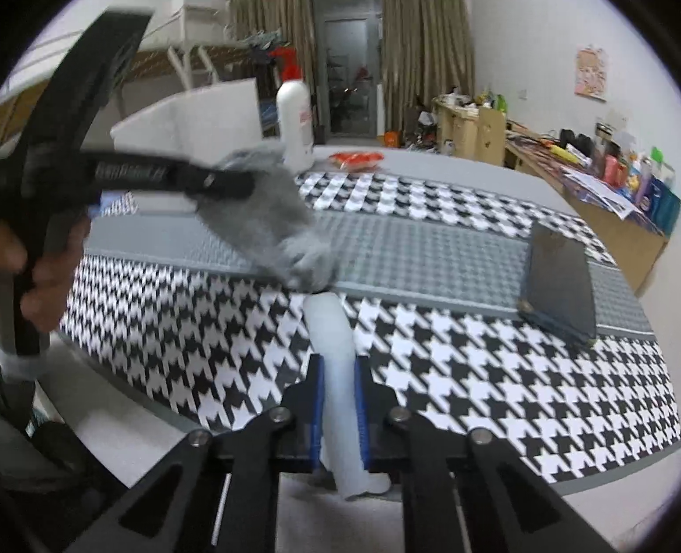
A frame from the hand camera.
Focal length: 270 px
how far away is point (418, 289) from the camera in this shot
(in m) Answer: 0.193 m
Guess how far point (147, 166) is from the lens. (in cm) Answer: 8.6 cm
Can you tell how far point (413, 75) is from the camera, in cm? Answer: 269.8 cm
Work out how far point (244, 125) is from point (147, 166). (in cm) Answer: 32.5 cm
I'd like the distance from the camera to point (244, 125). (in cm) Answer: 34.6 cm
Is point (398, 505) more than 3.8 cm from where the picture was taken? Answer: Yes
